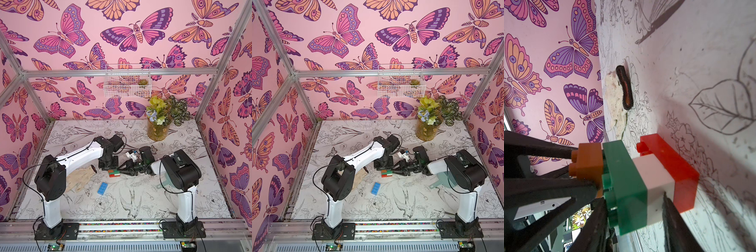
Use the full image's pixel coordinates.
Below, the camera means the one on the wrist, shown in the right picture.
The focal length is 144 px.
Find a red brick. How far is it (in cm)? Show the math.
Pixel: (675, 162)
Endpoints: (649, 135), (694, 201)
Span in pixels = sqrt((694 - 649)^2 + (201 - 135)^2) = 80 px
True span: about 6.5 cm
Distance = focal length * true span / span in pixels = 144 * 6.5 / 80 = 11.7 cm
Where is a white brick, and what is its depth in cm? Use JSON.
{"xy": [653, 175], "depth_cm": 9.7}
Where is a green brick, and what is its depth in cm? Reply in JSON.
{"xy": [624, 178], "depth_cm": 9.5}
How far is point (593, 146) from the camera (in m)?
0.127
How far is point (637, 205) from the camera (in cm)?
8.7
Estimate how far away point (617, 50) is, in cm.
26.1
